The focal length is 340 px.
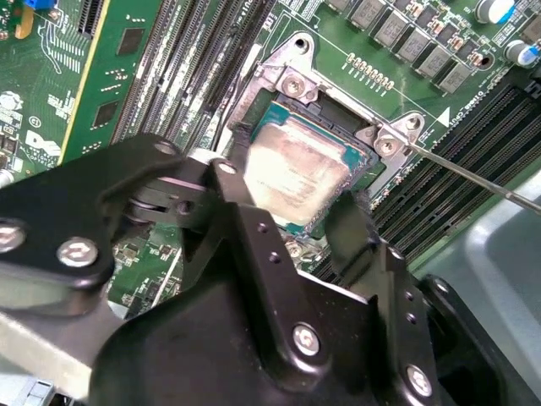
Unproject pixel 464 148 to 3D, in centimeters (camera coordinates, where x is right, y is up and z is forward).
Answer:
(8.3, 2.3, 14.2)

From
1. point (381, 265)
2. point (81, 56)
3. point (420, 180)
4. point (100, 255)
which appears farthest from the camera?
point (420, 180)

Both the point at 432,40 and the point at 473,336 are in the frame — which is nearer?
the point at 473,336

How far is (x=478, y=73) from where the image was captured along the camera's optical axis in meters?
0.126

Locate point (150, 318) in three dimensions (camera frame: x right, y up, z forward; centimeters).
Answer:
(-2.1, -2.1, 5.9)

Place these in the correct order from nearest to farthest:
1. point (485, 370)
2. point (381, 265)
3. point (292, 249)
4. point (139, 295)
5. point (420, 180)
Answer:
point (485, 370)
point (381, 265)
point (420, 180)
point (292, 249)
point (139, 295)

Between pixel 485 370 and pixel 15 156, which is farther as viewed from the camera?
pixel 15 156

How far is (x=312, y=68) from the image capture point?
0.128m

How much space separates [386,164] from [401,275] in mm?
61

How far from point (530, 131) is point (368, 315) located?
110mm

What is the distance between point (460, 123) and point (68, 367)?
15.2 centimetres

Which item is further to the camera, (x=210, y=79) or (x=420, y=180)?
(x=420, y=180)

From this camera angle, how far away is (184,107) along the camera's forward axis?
0.450 feet

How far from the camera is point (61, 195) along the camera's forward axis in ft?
0.224

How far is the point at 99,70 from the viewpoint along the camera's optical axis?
0.345 feet

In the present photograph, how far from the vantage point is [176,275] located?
0.198m

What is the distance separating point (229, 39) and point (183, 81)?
2.4 centimetres

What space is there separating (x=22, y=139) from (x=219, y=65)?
0.100 metres

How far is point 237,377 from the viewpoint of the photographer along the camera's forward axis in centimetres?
5.7

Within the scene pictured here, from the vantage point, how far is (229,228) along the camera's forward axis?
87 millimetres

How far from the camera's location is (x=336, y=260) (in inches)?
5.32

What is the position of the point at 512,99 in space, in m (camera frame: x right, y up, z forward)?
(0.095, 0.040, 0.129)

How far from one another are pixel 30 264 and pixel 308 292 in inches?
2.28
